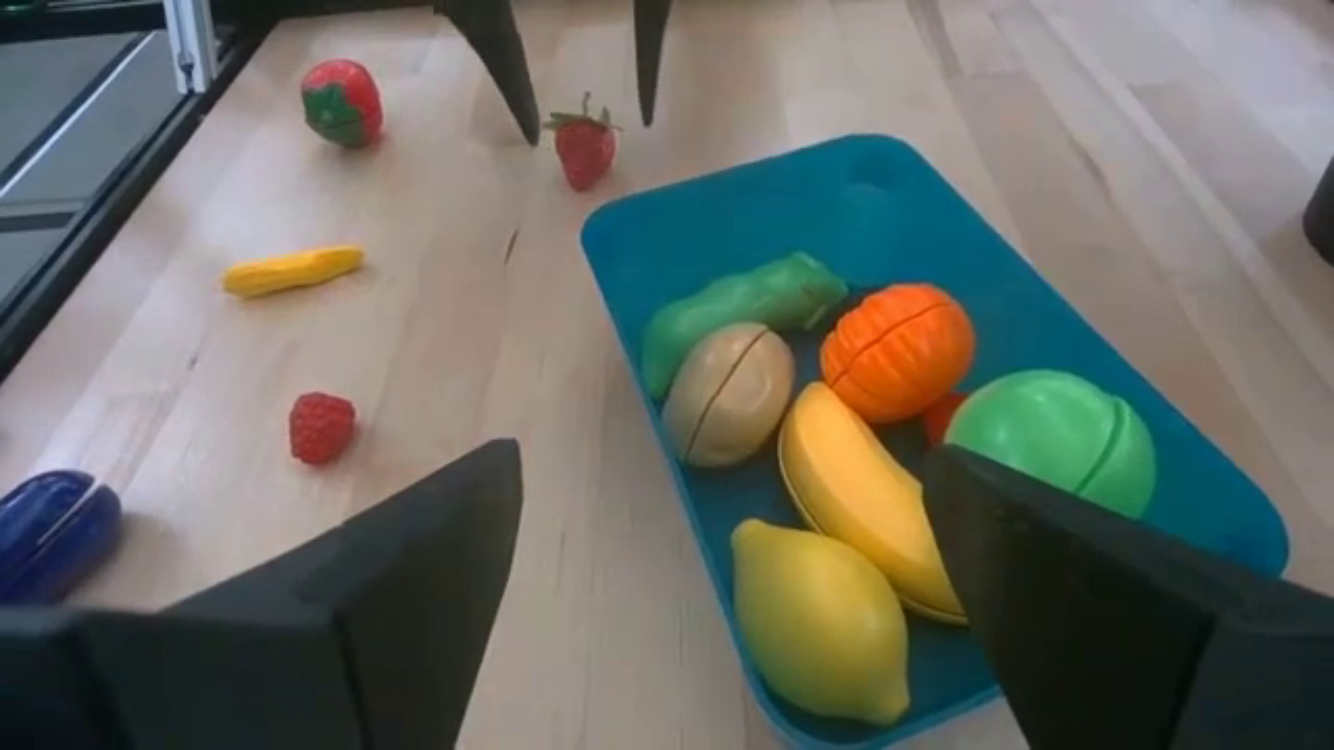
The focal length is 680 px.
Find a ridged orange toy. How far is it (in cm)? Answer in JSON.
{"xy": [897, 351], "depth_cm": 22.3}
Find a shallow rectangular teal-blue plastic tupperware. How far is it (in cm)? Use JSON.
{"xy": [849, 201], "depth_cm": 26.6}
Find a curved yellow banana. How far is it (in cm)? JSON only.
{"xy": [855, 490], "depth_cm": 20.8}
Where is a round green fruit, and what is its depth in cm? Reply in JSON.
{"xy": [1039, 419], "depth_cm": 17.6}
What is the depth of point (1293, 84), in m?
0.371
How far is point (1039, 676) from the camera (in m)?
0.081
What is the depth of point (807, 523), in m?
0.218
